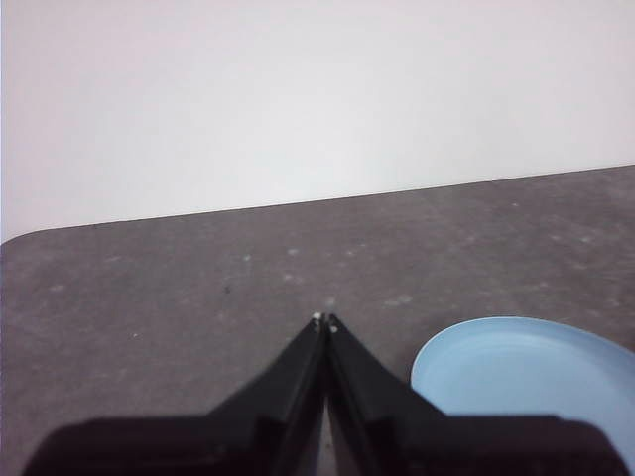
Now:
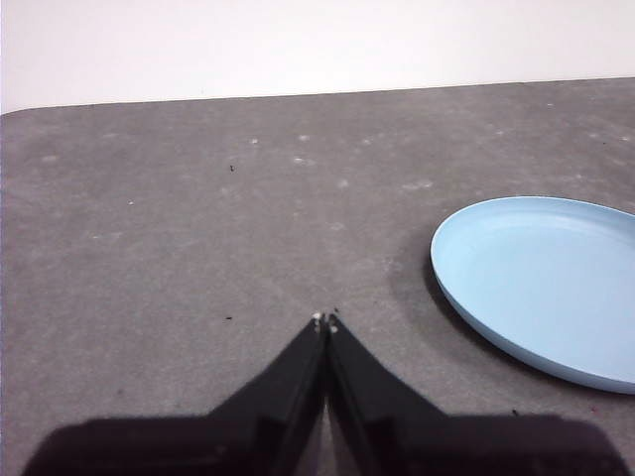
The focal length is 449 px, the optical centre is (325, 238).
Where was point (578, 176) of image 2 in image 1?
[543, 283]
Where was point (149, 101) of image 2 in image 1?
[148, 218]
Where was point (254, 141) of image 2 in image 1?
[247, 258]
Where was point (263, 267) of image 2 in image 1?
hidden
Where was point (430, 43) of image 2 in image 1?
[403, 153]
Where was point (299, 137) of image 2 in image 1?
[288, 251]
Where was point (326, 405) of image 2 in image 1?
on the gripper
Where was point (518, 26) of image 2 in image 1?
[480, 134]
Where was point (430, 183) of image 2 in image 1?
[409, 298]
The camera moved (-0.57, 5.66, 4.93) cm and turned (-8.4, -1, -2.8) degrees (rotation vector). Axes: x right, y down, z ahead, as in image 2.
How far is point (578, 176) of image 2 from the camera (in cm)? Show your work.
Match in image 1: (543, 283)
Lens distortion: small
With the camera's turn undone = (543, 283) rotated by (8.4, 1, 2.8) degrees = (551, 228)
Disparity in y = 228 − 176 = 52 px
Pixels from centre = 228 − 238 = -10 px
Depth = (focal length × move down − pixels from centre × move ahead) / disparity = (449 × 5.66 − (-10) × 4.93) / 52 = (2541.34 − (-49.3)) / 52 = 2590.64 / 52 = 49.8 cm
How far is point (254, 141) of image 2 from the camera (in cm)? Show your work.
Match in image 1: (247, 258)
Lens distortion: small
With the camera's turn undone = (247, 258) rotated by (8.4, 1, 2.8) degrees = (255, 188)
Disparity in y = 188 − 141 = 47 px
Pixels from centre = 188 − 238 = -50 px
Depth = (focal length × move down − pixels from centre × move ahead) / disparity = (449 × 5.66 − (-50) × 4.93) / 47 = (2541.34 − (-246.5)) / 47 = 2787.84 / 47 = 59.3 cm
